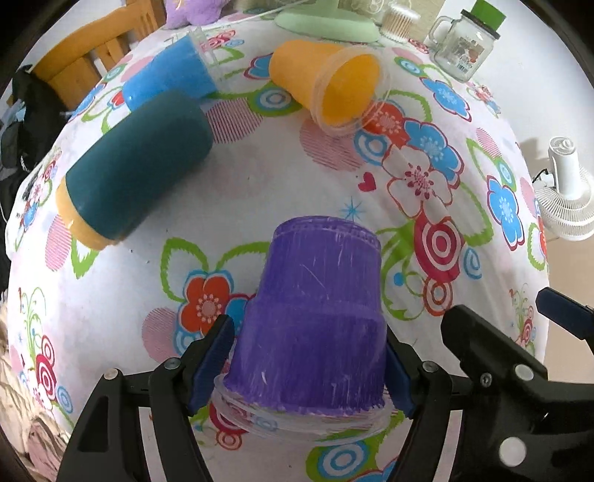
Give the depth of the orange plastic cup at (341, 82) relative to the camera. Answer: 14.7 cm.
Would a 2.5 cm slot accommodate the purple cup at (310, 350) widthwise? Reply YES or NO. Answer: NO.
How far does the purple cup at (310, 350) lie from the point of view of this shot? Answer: 6.6 cm.
